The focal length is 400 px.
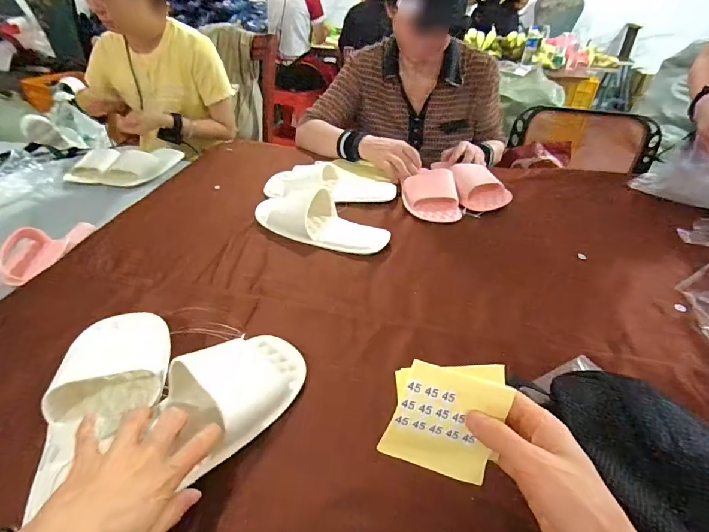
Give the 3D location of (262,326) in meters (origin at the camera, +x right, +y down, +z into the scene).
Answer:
(-0.116, 0.077, 0.504)

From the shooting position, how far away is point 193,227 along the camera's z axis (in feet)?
2.193

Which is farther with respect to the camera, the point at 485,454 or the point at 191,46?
the point at 191,46

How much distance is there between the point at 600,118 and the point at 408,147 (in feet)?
5.141

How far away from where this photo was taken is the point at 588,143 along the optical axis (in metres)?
1.954

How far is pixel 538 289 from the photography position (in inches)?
22.25

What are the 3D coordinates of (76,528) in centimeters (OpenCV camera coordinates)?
(-17.3, 16.4, 24.8)

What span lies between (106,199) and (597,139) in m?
2.065

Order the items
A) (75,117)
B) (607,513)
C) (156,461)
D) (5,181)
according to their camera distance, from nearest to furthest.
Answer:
(607,513), (156,461), (5,181), (75,117)

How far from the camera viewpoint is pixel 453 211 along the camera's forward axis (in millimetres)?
740

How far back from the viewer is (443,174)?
0.777m

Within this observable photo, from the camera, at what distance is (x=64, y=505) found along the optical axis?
0.843ft

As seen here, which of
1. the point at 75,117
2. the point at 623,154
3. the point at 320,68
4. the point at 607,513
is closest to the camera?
the point at 607,513

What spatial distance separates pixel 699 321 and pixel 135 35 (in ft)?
4.445

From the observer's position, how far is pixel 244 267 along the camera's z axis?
0.592 m

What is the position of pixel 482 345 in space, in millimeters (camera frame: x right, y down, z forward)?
(159, 98, 493)

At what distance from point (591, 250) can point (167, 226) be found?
708mm

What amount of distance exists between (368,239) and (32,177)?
35.84 inches

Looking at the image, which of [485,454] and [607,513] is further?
[485,454]

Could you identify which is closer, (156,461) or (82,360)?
(156,461)

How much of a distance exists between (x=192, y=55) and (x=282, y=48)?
144.2cm

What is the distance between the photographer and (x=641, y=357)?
0.470 meters

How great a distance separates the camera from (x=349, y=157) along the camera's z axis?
3.050 feet
